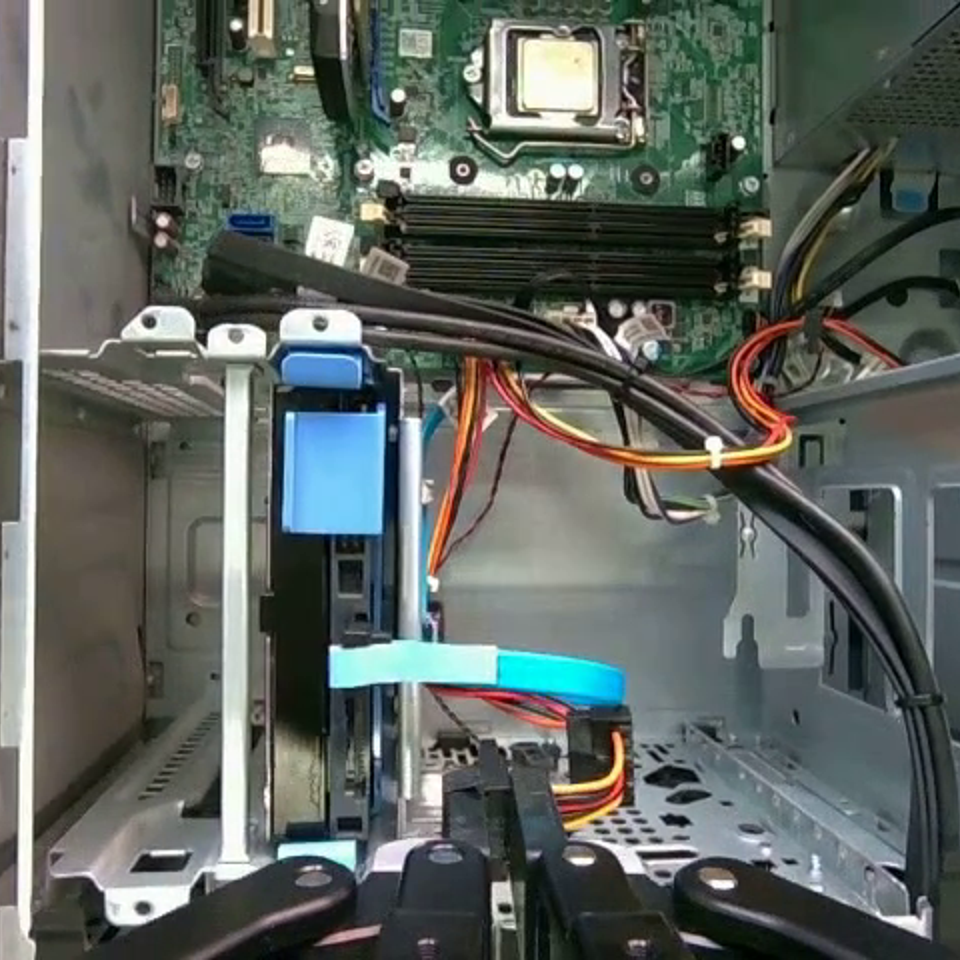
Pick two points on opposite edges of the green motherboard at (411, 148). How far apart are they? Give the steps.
Real size ~ 24.5 cm
Edge pixels: (157, 148), (761, 148)
Size in the image = 761 - 157 = 604 px
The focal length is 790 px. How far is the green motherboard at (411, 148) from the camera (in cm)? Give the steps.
Depth = focal length * real size / size in the image = 790 * 24.5 / 604 = 32.0 cm
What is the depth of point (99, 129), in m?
0.251
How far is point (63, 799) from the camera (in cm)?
21.8
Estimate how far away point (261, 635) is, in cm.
17.5
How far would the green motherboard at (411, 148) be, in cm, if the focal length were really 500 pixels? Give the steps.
Depth = focal length * real size / size in the image = 500 * 24.5 / 604 = 20.3 cm
